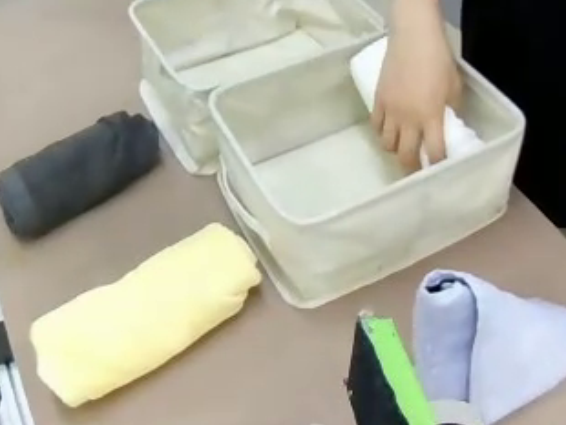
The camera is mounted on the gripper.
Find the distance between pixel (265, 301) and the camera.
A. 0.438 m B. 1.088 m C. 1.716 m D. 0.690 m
D
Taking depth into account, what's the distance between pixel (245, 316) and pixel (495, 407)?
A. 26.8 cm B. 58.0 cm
A
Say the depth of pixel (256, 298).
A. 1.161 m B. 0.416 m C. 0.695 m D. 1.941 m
C
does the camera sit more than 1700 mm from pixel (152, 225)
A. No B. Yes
A
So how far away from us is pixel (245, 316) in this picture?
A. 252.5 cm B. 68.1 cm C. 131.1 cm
B
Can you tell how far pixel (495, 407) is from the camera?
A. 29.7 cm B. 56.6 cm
B
